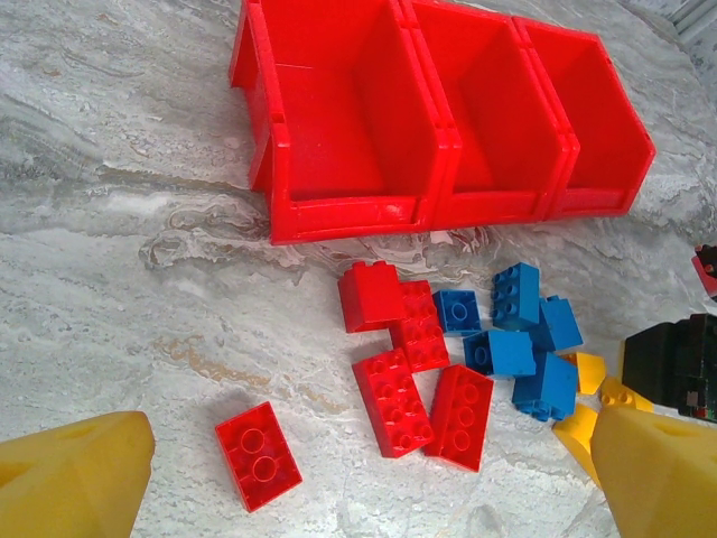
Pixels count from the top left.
- Of the spot at 421,248 and the spot at 132,123, which is a longer way from the camera? Reply in plain English.
- From the camera's viewpoint, the farther of the spot at 421,248 and the spot at 132,123 is the spot at 421,248.
- What's the distance from my viewpoint to the table located at 134,280? Reply in plain English.
- The estimated depth of the table located at 134,280 from the camera is 26.3 cm.
- Say the depth of the spot at 472,283. Reply in plain English.
- Along the camera's viewing axis, the spot at 472,283 is 36.6 cm out.
